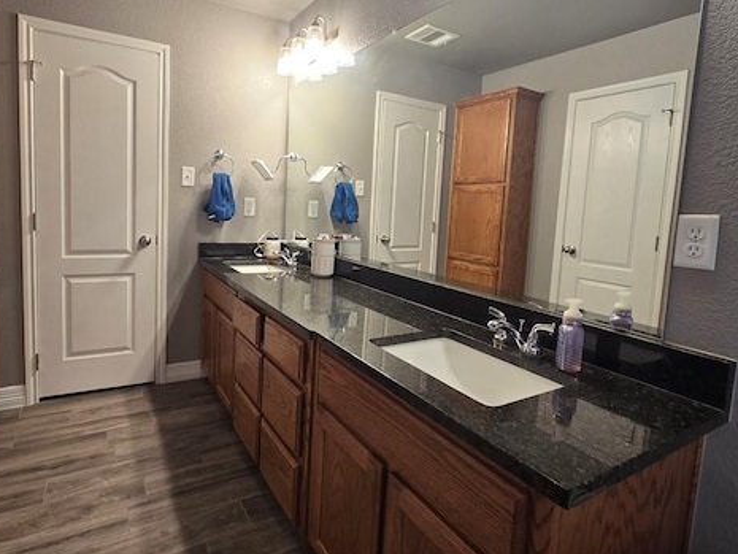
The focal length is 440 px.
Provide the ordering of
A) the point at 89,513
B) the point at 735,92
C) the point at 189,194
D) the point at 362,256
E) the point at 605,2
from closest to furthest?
the point at 735,92
the point at 605,2
the point at 89,513
the point at 362,256
the point at 189,194

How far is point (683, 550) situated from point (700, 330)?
47cm

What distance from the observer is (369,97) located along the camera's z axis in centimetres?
213

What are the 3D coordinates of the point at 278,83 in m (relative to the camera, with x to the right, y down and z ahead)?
(-0.63, -1.34, 2.88)

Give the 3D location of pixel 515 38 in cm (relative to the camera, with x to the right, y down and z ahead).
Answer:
(45, -75, 137)

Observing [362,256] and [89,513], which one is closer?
[89,513]

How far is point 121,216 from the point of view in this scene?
8.09ft

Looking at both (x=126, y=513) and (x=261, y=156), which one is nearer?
(x=126, y=513)

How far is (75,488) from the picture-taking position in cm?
173

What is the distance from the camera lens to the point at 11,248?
2202 millimetres

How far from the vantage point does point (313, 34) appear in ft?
7.66

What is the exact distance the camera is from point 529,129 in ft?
4.45

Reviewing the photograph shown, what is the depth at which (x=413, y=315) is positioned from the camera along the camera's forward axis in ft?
5.29

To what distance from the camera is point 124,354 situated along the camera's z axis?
8.54ft

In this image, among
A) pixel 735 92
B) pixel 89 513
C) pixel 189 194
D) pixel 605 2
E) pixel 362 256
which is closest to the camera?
pixel 735 92

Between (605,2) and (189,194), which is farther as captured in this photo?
(189,194)

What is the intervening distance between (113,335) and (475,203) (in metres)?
2.26

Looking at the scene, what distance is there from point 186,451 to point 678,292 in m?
2.02

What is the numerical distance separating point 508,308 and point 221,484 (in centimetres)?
138

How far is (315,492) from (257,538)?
402mm

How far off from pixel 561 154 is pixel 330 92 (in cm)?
160

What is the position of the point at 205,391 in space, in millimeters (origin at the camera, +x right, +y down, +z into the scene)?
(-1044, 714, 2705)

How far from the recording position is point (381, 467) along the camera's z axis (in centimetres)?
106
